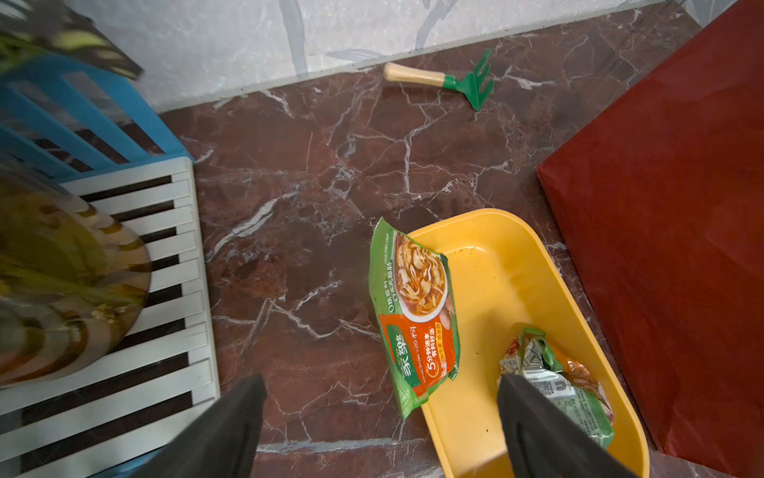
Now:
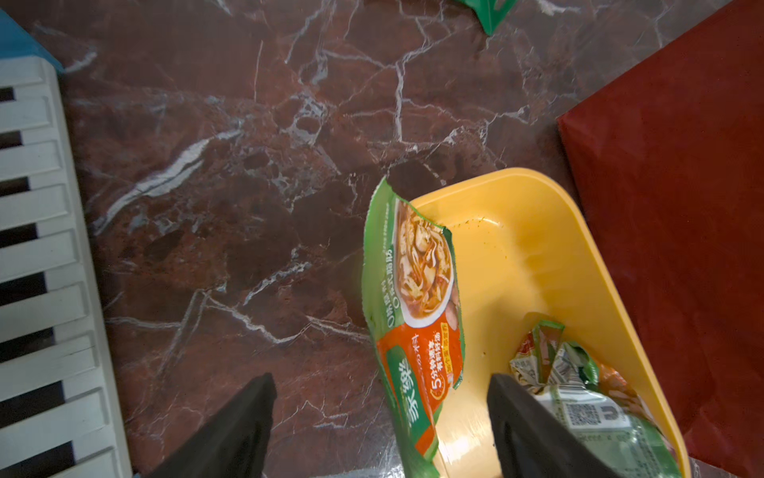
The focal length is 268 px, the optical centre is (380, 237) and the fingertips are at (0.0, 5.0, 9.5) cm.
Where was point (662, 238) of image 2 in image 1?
[618, 259]
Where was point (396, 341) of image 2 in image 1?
[394, 322]
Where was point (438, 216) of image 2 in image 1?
[437, 246]
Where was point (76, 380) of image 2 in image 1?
[196, 352]
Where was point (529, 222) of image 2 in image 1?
[508, 249]
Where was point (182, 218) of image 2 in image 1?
[259, 251]
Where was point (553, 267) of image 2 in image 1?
[529, 284]
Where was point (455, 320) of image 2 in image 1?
[448, 322]
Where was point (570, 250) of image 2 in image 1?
[538, 270]
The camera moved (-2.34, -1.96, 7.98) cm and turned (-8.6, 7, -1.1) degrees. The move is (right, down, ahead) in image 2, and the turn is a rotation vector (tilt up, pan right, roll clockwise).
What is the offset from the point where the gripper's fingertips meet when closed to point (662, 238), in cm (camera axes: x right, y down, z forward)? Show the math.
Same point in image 1: (618, 259)
Lens distortion: small
With the camera's turn undone = (618, 259) rotated by (8.6, -7, 1.1) degrees = (564, 222)
Shift in x = 564 - 662 = -98 px
Pixels from centre = 564 - 380 = 184 px
Depth = (focal length · move right - pixels from centre · move ahead) / shift = (268 · (-2.34) - 184 · 7.98) / (-98) = (-627.12 - 1468.32) / (-98) = -2095.44 / (-98) = 21.4 cm
Right of the camera = (x - centre x) · depth / focal length = (662 - 380) · 21.4 / 268 = 22.5 cm
Down from the camera = (y - centre y) · depth / focal length = (238 - 237) · 21.4 / 268 = 0.1 cm
Offset = (right, down, depth) - fingertips = (22.5, 0.1, 21.4) - (0.0, 5.0, 9.5) = (22.5, -4.9, 11.9) cm
Between the fingers? no
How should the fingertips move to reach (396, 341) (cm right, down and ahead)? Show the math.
Same point in image 1: (394, 322)
Lens distortion: small
With the camera's turn undone = (394, 322) rotated by (8.6, -7, 1.1) degrees = (360, 279)
Shift in y = 279 - 341 = -62 px
Pixels from centre = 279 - 237 = 42 px
Depth = (focal length · move down - pixels from centre · move ahead) / shift = (268 · (-1.96) - 42 · 7.98) / (-62) = (-525.28 - 335.16) / (-62) = -860.44 / (-62) = 13.9 cm
Right of the camera ≈ 0.8 cm
Down from the camera ≈ 5.0 cm
Offset = (right, down, depth) - fingertips = (0.8, 5.0, 13.9) - (0.0, 5.0, 9.5) = (0.8, 0.0, 4.4) cm
Between the fingers? no
